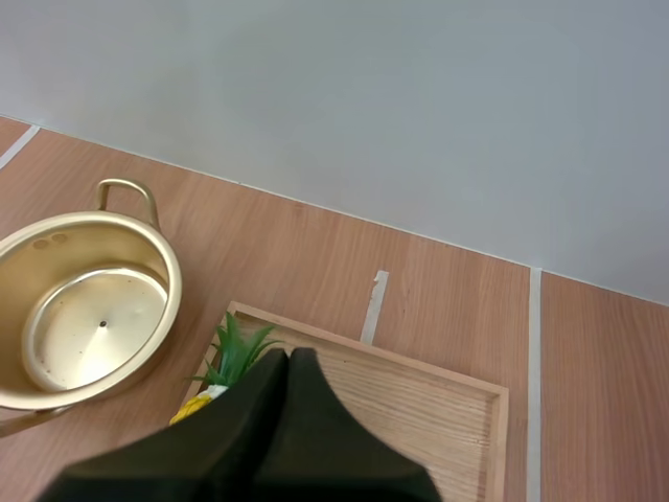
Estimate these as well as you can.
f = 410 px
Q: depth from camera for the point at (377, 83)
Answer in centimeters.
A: 30.6 cm from the camera.
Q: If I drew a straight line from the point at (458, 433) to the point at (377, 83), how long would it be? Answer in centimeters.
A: The distance is about 29.4 cm.
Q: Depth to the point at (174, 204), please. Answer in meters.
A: It's 0.450 m away.
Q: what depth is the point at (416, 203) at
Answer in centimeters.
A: 41.4 cm from the camera.
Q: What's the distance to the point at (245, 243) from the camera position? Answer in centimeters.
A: 43.3 cm from the camera.
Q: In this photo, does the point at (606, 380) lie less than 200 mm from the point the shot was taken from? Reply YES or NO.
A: NO
